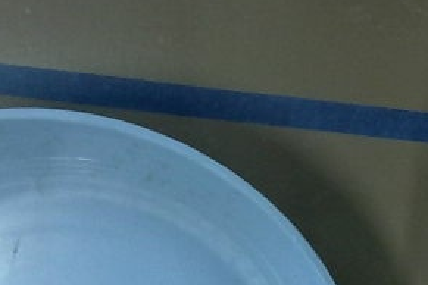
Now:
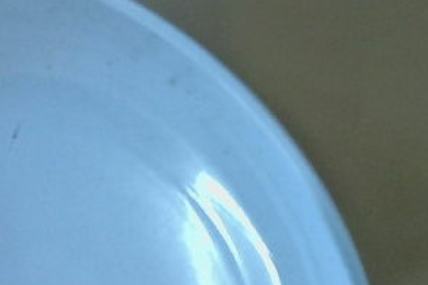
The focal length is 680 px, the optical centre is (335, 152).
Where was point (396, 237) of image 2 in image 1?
out of view
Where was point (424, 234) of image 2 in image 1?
out of view
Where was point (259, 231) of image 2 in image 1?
out of view
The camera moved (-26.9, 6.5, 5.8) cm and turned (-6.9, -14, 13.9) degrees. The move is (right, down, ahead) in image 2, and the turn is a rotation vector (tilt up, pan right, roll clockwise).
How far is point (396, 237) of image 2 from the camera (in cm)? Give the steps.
Match in image 1: out of view, so can't triangulate
Depth by eye ≈ 24.1 cm
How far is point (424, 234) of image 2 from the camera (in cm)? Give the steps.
Match in image 1: out of view, so can't triangulate
Depth by eye ≈ 23.9 cm
